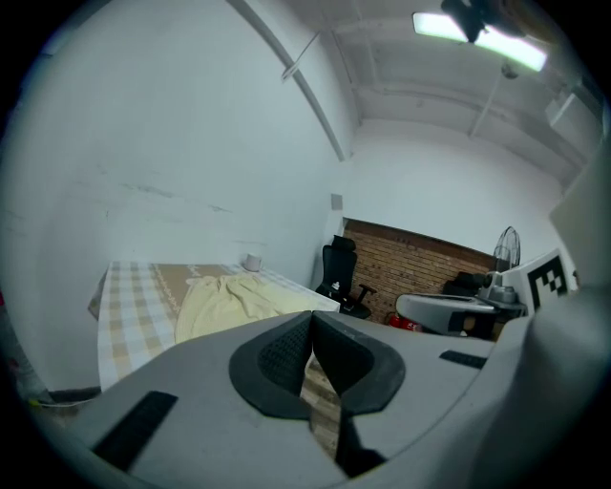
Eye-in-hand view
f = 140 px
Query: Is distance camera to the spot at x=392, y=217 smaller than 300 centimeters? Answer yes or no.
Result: Yes.
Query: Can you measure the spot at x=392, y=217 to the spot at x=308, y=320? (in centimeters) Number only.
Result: 178.9
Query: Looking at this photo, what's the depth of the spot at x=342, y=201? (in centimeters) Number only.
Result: 169.2
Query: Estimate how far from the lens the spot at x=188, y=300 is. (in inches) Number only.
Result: 13.3
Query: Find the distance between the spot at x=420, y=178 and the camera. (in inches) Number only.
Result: 55.3
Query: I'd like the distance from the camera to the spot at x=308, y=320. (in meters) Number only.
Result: 0.099
